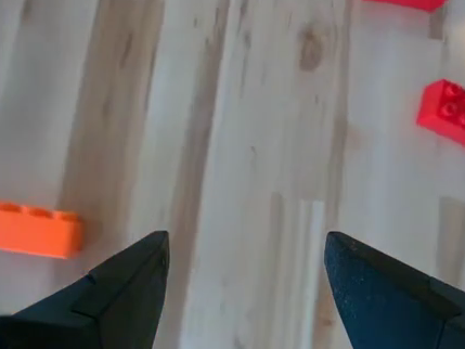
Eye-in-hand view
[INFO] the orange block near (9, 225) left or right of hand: left
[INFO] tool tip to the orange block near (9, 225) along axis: 7 cm
